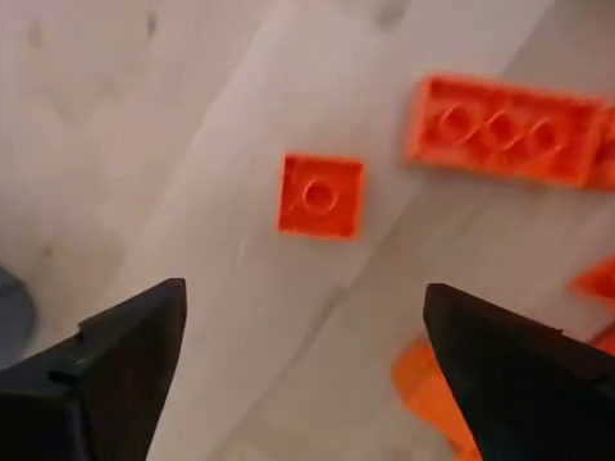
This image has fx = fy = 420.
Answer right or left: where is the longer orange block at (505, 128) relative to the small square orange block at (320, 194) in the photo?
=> right
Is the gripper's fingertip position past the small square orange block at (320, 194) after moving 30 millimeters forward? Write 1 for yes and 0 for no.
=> 0
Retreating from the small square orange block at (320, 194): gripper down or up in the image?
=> down
